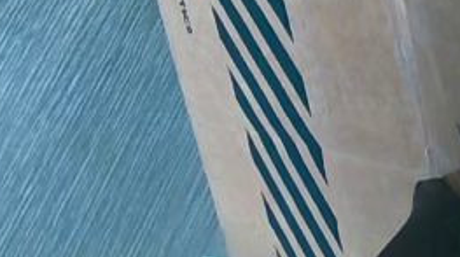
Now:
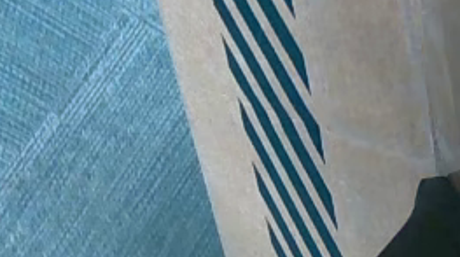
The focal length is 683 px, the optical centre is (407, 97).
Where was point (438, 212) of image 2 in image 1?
on the gripper
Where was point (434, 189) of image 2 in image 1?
on the gripper
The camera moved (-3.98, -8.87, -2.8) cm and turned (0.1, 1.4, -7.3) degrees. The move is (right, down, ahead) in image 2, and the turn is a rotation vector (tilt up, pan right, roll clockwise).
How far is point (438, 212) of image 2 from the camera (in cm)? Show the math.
Match in image 1: it moves with the camera, so can't triangulate
Depth by eye ≈ 8.8 cm
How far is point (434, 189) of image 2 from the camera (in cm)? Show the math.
Match in image 1: it moves with the camera, so can't triangulate
Depth by eye ≈ 9.7 cm
